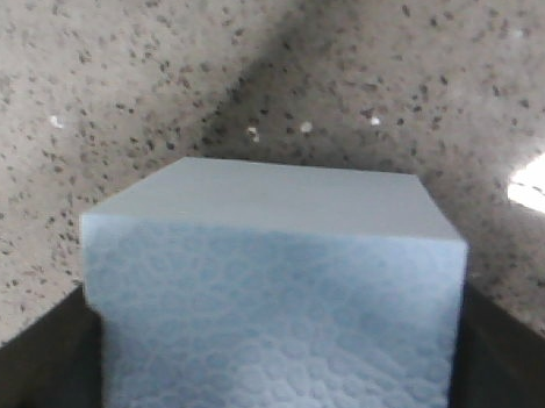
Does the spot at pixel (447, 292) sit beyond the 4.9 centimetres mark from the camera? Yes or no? yes
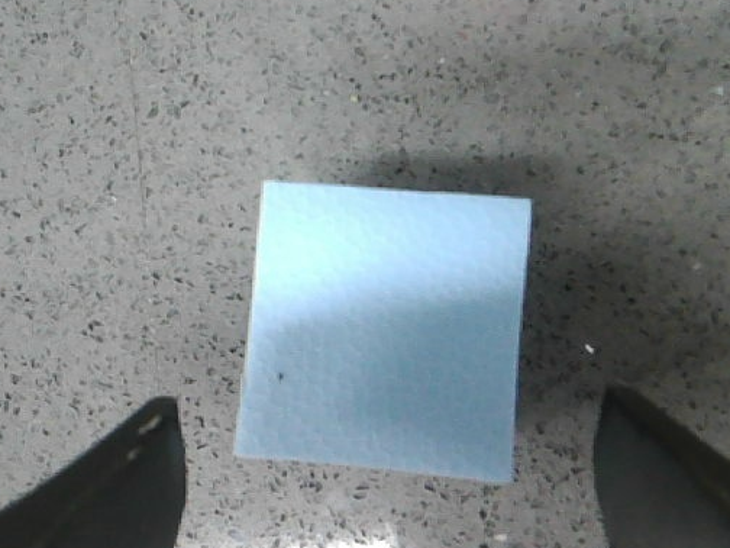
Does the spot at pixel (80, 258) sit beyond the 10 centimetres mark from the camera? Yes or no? yes
